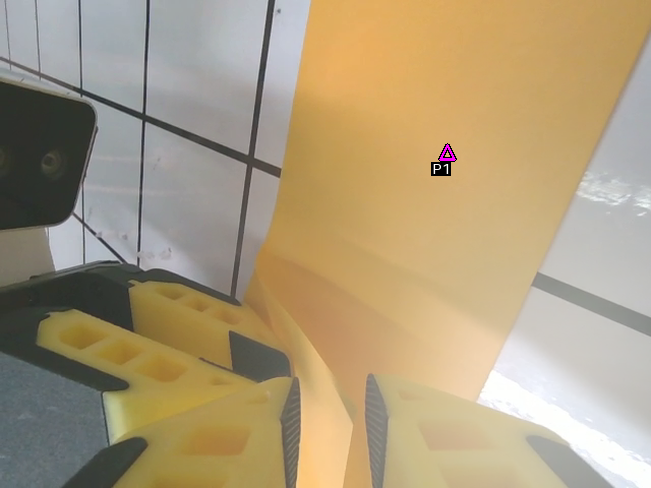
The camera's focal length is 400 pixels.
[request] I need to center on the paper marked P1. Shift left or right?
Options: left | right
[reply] right
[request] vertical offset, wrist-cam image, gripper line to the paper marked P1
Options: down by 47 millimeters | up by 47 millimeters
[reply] up by 47 millimeters
